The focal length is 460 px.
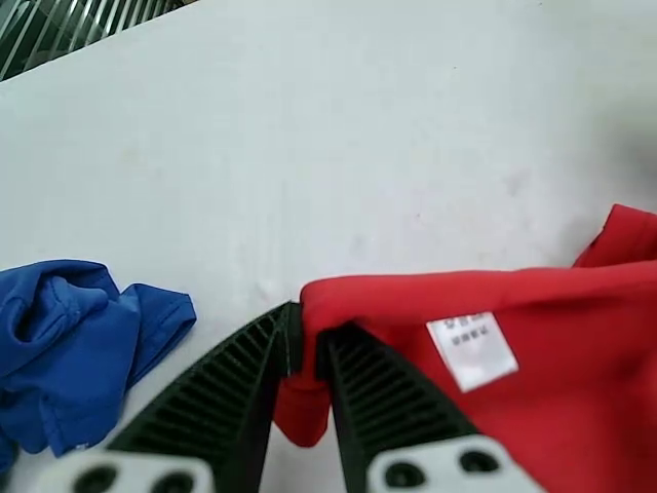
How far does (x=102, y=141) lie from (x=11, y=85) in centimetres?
18.4

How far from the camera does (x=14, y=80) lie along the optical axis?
0.447m

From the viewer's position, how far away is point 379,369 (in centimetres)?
10.5

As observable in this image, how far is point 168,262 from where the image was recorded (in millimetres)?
265

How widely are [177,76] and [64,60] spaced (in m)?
0.158

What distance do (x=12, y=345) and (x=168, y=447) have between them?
0.441 feet

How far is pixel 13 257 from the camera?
0.316m

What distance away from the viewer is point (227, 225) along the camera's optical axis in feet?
0.863

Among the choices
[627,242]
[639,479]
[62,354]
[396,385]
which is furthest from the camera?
[62,354]

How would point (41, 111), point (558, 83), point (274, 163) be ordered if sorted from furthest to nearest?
1. point (41, 111)
2. point (274, 163)
3. point (558, 83)

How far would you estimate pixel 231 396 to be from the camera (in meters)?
0.096

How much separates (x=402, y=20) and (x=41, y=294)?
0.840ft

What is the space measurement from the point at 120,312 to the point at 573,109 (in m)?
0.237

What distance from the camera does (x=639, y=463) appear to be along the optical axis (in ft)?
0.463

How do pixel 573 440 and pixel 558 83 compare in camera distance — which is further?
pixel 558 83

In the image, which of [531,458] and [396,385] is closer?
[396,385]

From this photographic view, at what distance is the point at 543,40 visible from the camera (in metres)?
0.250

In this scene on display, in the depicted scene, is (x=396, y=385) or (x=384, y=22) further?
(x=384, y=22)

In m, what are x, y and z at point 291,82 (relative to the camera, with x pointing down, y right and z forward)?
(-0.107, -0.024, 0.304)

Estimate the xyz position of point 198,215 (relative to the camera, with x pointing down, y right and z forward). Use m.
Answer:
(-0.018, -0.077, 0.275)

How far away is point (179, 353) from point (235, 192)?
3.81 inches

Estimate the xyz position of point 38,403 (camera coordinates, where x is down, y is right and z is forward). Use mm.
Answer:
(67, -124, 198)

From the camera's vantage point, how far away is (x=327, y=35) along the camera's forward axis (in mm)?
315
